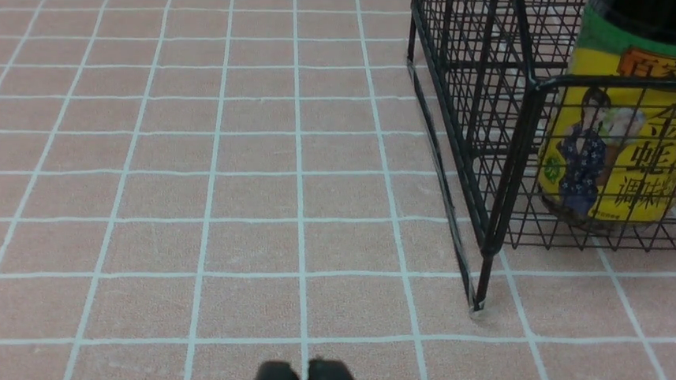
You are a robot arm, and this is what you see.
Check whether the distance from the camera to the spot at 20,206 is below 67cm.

yes

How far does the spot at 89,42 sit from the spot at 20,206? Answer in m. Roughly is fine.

0.19m

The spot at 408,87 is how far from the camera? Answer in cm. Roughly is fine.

50cm

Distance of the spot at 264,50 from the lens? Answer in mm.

529mm

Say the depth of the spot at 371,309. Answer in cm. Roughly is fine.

33cm

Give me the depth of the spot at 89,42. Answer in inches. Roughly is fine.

20in

